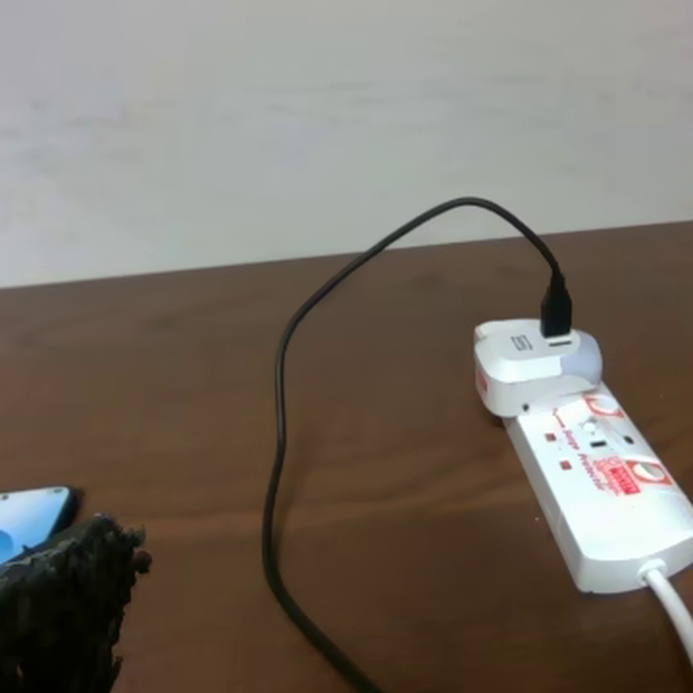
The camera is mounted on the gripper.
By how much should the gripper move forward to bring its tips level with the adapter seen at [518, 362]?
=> The adapter seen at [518, 362]: 236 mm.
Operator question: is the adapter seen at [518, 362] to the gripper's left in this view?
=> no
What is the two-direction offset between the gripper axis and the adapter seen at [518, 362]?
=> The gripper should go 49 mm to the right and 81 mm down.
